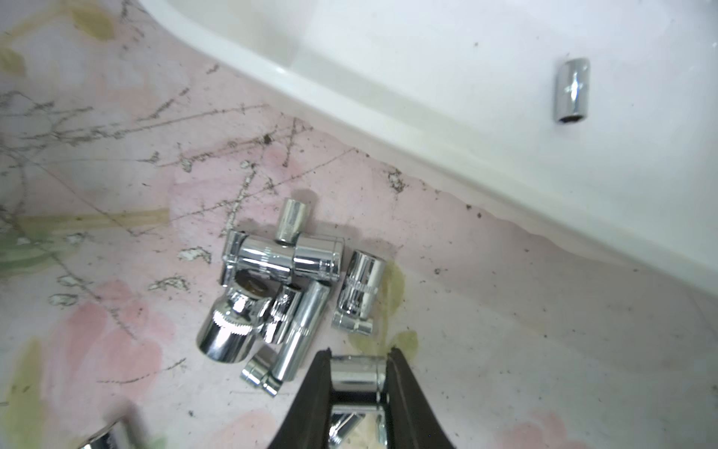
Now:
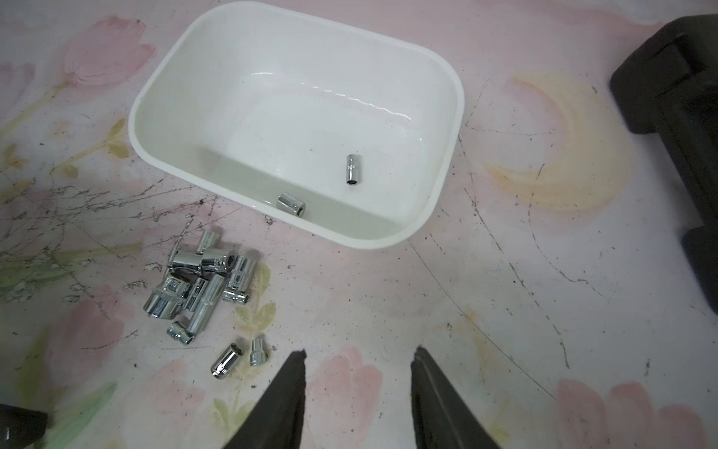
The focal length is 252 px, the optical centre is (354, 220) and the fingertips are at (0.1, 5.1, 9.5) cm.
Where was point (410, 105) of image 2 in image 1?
out of view
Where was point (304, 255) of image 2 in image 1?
[464, 253]
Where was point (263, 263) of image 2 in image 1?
[391, 262]
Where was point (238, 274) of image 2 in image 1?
[359, 288]
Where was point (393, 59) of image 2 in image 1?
out of view
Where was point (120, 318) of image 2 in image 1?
[153, 337]
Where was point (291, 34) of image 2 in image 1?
out of view
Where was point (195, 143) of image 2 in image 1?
[257, 9]
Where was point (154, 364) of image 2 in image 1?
[222, 415]
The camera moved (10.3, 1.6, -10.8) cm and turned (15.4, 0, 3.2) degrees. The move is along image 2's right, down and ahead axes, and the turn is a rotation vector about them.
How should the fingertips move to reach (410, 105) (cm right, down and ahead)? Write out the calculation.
Same point in image 1: out of view, so can't triangulate
Depth ≈ 24.9 cm
Right of the camera ≈ 5.5 cm
Down from the camera ≈ -10.6 cm
From the fingertips = (right, down, depth) - fingertips = (5.5, -10.6, 24.9) - (0.1, 5.1, 9.5) = (5.4, -15.7, 15.4) cm
Between the fingers? no
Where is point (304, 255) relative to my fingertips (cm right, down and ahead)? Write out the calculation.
Same point in image 1: (464, 253)
Lens distortion: small
Corrected for the turn = (464, 253) rotated by (-15.4, 0, -3.2) degrees = (476, 319)
Shift in x = 476 - 304 = 172 px
Pixels from centre = 476 - 354 = 122 px
Depth = (focal length * move right - pixels from centre * move ahead) / shift = (252 * 10.3 - 122 * (-10.8)) / 172 = (2595.6 - (-1317.6)) / 172 = 3913.2 / 172 = 22.8 cm
Right of the camera ≈ -4.5 cm
Down from the camera ≈ 3.0 cm
From the fingertips = (right, down, depth) - fingertips = (-4.5, 3.0, 22.8) - (0.1, 5.1, 9.5) = (-4.6, -2.1, 13.3) cm
Between the fingers? no
